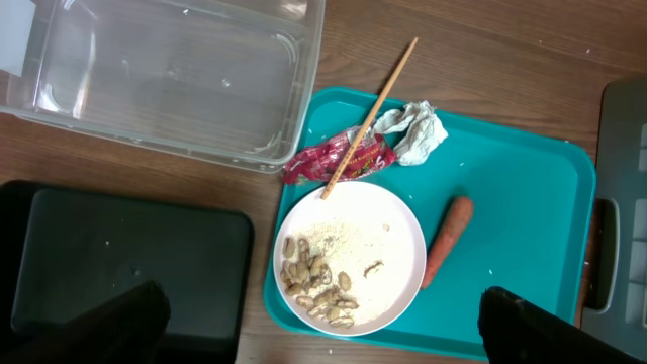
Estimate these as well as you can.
Query: Identify the one closer to the camera: the spot at pixel (257, 65) or the spot at pixel (117, 308).
Result: The spot at pixel (117, 308)
Query: Range to the spot at pixel (611, 20)?
Result: ~46.8 centimeters
Query: What is the distance between the camera and the spot at pixel (559, 159)?
Result: ~45.2 centimeters
